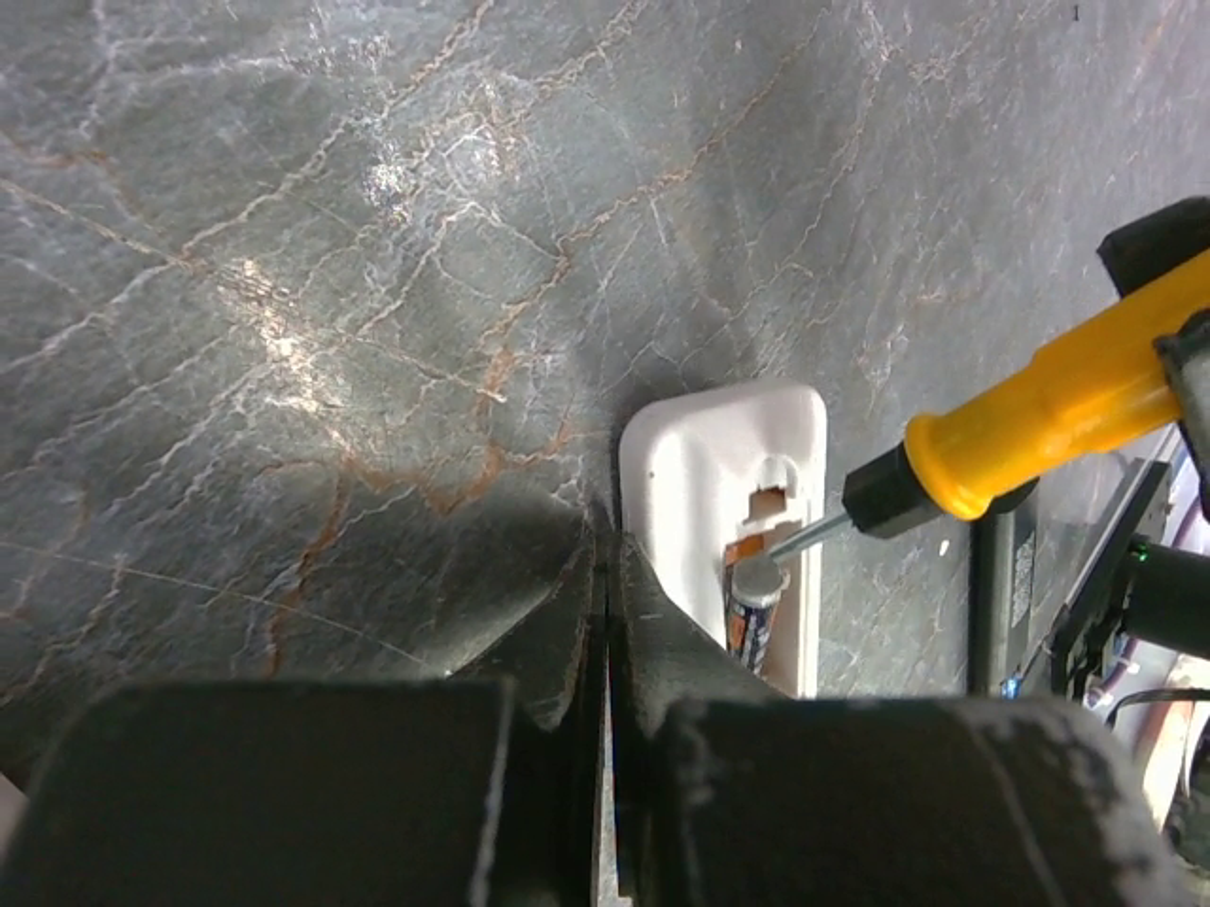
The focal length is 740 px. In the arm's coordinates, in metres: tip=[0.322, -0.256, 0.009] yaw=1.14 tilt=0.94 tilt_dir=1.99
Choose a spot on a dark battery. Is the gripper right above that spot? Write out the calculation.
Dark battery: at (759, 581)
Spot straight below the gripper: (591, 546)
Offset right in the picture ≈ 0.021 m
Offset up in the picture ≈ -0.006 m
Picture right, in the arm's axes = (cos(yaw), sin(yaw)) = (cos(1.14), sin(1.14)) = (0.418, 0.909)
Picture up, in the arm's axes = (-sin(yaw), cos(yaw)) = (-0.909, 0.418)
Move = offset right × picture right + offset up × picture up = 0.021 × (0.418, 0.909) + (-0.006) × (-0.909, 0.418) = (0.014, 0.017) m
New position = tip + move = (0.322, -0.256) + (0.014, 0.017) = (0.336, -0.239) m
Length of the move = √(0.014² + 0.017²) = 0.022 m
Lined up (within 0.02 m)? 0.022 ≥ 0.02, so no
